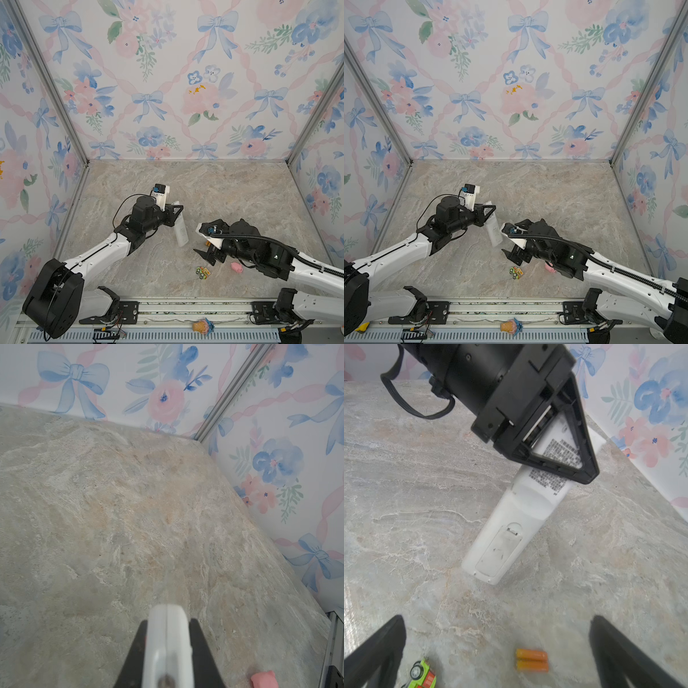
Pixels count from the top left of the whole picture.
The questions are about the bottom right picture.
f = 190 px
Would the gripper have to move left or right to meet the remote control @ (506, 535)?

Pretty sure it's right.

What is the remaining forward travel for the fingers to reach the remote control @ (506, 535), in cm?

About 10.2 cm.

